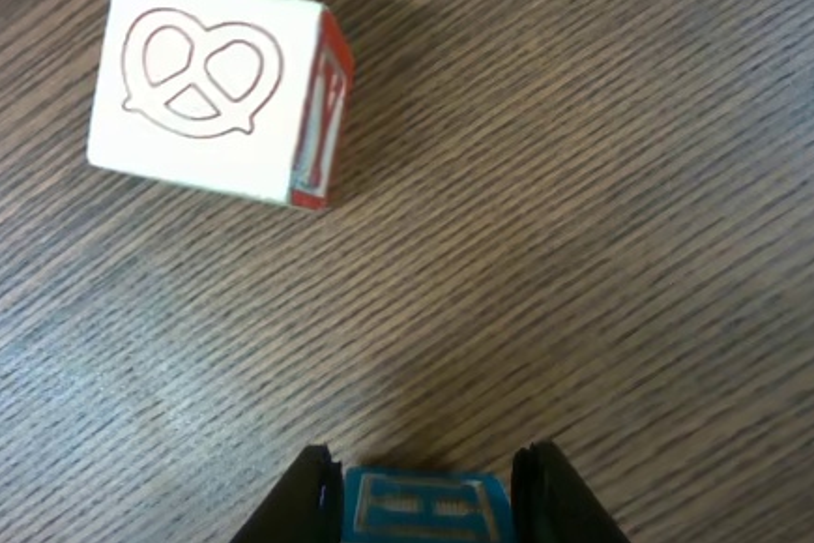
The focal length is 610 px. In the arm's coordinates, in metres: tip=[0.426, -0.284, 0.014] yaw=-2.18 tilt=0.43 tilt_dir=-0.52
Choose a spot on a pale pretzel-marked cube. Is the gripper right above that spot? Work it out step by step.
Pale pretzel-marked cube: at (225, 68)
Going straight down, the gripper lands at: (432, 431)
Gap right in the image: about -0.028 m
Gap up in the image: about 0.062 m
Image right, in the arm's axes = (cos(yaw), sin(yaw)) = (cos(-2.18), sin(-2.18)) = (-0.572, -0.820)
Image up, in the arm's axes = (-sin(yaw), cos(yaw)) = (0.820, -0.572)
Move = gap right * image right + gap up * image up = -0.028 * (-0.572, -0.820) + 0.062 * (0.820, -0.572) = (0.067, -0.013) m
Goal = tip + move = (0.426, -0.284) + (0.067, -0.013) = (0.493, -0.297) m
Length of the move = sqrt(0.067^2 + (-0.013)^2) = 0.068 m
Lined up (within 0.02 m)? 0.068 >= 0.02, so no
